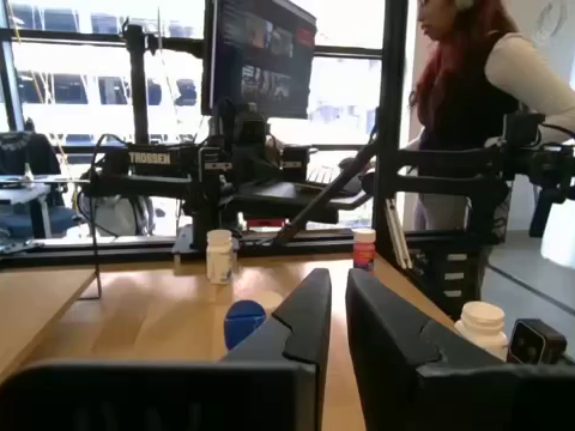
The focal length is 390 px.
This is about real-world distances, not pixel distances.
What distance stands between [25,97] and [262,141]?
9.030 ft

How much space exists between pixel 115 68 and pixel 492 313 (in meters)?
3.011

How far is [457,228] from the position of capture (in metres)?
0.952

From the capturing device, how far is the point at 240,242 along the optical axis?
819 mm

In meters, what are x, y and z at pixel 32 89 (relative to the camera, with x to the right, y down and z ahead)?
(-1.744, -0.867, 2.728)

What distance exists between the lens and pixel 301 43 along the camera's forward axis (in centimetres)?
123.5

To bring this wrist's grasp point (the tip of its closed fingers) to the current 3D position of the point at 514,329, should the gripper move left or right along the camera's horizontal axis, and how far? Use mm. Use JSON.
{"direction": "right", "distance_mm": 243}

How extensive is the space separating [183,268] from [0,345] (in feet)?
1.172

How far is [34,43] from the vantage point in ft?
8.744

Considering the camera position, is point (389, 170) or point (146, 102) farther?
point (146, 102)

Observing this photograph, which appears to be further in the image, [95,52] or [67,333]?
[95,52]

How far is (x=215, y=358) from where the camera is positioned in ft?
1.507

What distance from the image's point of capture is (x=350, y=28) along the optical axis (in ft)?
9.595

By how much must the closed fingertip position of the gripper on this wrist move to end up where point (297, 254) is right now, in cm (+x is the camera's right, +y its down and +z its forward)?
(0.8, 6.4, 72.6)

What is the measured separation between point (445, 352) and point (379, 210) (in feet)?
2.517

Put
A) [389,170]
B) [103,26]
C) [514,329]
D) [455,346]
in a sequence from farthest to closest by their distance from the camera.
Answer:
[103,26] → [389,170] → [514,329] → [455,346]

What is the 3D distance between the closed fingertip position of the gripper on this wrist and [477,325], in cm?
33.2

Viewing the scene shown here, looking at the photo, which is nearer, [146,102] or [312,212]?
[312,212]

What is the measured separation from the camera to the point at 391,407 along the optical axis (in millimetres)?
68

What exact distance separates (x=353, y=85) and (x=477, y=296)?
2.487 meters

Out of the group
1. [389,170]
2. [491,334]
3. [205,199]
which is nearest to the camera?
[491,334]

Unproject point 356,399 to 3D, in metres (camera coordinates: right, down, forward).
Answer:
(0.068, 0.181, 0.377)

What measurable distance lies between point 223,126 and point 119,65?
2479 mm

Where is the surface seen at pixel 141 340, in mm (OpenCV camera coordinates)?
(-186, 161, 502)

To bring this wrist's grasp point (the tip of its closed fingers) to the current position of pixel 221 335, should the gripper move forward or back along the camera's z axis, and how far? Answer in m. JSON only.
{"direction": "forward", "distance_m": 0.399}

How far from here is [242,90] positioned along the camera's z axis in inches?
40.71

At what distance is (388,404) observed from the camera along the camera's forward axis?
0.226ft
